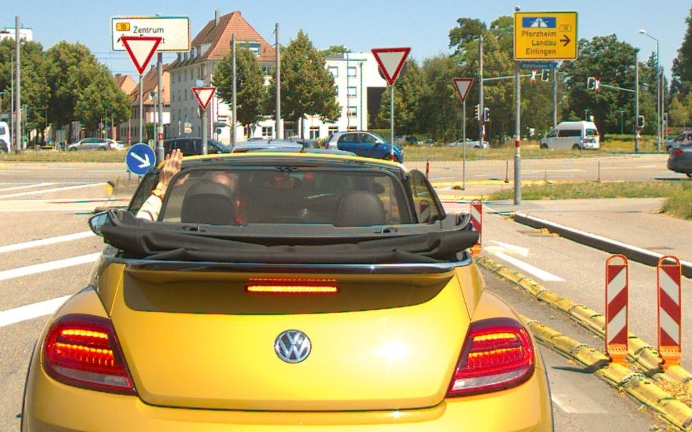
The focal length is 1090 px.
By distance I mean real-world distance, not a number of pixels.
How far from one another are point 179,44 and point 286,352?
888 inches

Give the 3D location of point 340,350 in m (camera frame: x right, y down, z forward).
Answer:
(-0.02, 0.38, 3.29)

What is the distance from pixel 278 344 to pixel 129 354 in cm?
46

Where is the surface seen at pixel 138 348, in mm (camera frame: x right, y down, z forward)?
(-640, 387, 3352)

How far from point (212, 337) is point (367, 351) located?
0.47 metres

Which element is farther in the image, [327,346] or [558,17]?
[558,17]

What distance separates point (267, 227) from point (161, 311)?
3.98ft

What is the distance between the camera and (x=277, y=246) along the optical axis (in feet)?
12.2

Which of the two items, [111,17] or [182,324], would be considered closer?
[182,324]

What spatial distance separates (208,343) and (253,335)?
15cm

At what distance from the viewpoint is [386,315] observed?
3411 mm

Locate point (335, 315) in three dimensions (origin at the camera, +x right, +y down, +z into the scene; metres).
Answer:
(-0.03, 0.30, 3.42)

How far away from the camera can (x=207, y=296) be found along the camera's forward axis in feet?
11.3

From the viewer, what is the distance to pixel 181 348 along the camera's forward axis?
10.9ft

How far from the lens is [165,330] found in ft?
11.1

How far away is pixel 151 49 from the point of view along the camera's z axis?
68.9 ft

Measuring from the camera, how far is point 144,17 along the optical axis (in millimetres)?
24943

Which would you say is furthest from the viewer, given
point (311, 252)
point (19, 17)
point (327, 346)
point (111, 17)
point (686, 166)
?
point (19, 17)

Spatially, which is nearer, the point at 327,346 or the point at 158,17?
the point at 327,346

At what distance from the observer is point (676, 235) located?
1650 cm

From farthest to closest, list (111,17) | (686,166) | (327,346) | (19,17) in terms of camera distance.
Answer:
(19,17) → (686,166) → (111,17) → (327,346)

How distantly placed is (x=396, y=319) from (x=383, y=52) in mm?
18447

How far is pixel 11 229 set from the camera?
60.4 ft
